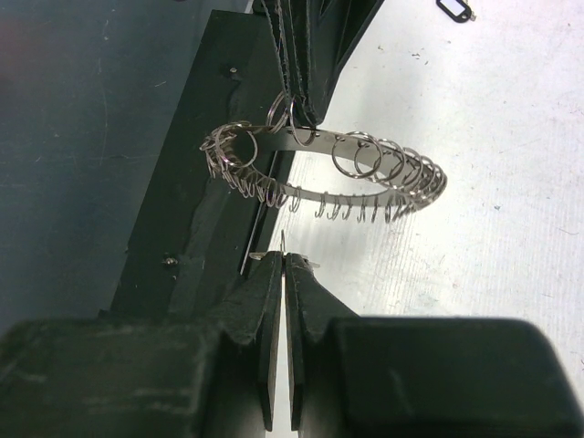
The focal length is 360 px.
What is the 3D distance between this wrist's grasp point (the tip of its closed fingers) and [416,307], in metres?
0.25

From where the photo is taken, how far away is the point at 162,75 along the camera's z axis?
1.498 ft

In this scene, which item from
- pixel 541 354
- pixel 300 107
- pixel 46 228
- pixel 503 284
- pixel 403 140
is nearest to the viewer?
pixel 541 354

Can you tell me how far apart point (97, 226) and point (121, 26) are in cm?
27.9

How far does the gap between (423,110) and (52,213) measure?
1.484 feet

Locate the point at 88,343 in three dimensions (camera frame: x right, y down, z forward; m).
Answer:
(-0.018, 0.011, 0.032)

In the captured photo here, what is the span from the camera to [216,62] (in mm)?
450

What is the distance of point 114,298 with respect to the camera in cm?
39.1

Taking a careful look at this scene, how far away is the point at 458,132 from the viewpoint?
39.3cm

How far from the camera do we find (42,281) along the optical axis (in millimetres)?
408

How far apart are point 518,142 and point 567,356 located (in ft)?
0.71

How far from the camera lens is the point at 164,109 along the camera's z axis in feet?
1.45

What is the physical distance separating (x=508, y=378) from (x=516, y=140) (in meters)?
0.43

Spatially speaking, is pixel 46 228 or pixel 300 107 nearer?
pixel 300 107

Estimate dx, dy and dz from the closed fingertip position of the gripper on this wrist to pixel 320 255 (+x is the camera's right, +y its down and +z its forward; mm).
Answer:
(35, 20, 229)

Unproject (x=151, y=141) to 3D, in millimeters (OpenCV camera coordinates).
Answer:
(-169, -92, 434)

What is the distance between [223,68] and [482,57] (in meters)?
0.31

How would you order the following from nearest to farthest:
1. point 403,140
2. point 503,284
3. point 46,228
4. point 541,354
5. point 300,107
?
point 541,354 < point 300,107 < point 503,284 < point 403,140 < point 46,228

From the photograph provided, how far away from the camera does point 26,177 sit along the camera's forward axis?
444mm

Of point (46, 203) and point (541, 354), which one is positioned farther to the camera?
point (46, 203)

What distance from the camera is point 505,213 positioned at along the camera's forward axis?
36.6 cm

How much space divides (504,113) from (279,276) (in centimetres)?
38.4

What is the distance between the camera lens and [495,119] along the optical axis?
0.39 meters

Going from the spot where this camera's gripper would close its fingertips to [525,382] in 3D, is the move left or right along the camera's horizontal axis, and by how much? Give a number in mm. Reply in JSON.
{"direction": "right", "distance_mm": 23}

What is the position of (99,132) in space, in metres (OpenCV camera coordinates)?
(-0.238, -0.106, 0.446)

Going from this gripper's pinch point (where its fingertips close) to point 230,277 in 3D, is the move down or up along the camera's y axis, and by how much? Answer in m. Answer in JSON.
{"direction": "down", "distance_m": 0.045}

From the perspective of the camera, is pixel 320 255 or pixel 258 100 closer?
pixel 320 255
